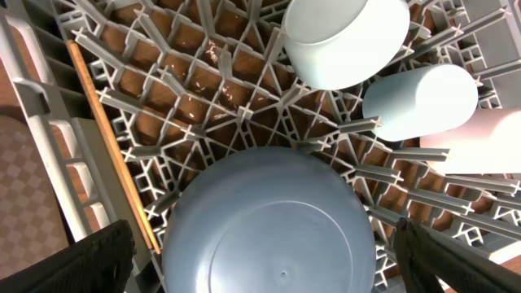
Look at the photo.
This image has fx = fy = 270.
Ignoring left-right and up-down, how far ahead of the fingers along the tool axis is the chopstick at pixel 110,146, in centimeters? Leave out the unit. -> 18.2
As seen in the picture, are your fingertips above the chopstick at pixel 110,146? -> no
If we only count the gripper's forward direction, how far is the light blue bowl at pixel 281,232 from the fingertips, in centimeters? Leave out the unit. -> 8.8
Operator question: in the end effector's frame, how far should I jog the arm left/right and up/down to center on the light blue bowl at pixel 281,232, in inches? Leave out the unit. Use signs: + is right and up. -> +0.7, -3.0
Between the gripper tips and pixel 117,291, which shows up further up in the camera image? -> the gripper tips
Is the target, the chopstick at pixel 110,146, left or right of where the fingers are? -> left
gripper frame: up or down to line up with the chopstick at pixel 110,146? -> down
